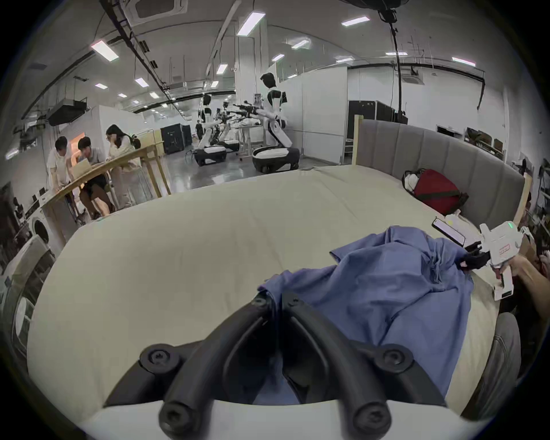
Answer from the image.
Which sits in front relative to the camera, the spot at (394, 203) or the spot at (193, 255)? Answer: the spot at (193, 255)
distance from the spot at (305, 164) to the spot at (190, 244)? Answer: 108 in
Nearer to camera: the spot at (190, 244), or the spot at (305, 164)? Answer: the spot at (190, 244)
